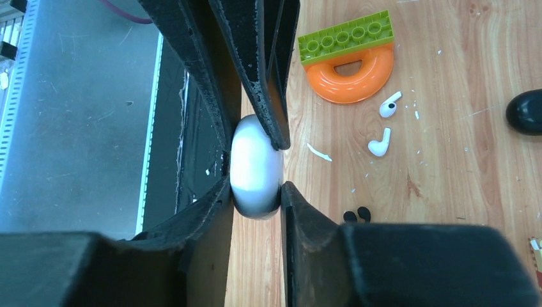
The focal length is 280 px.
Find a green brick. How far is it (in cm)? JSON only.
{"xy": [363, 33], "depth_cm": 27.9}
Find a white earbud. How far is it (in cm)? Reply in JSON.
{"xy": [379, 146], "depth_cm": 27.5}
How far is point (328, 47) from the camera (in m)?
0.292
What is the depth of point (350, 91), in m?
0.296
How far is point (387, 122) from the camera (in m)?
0.287
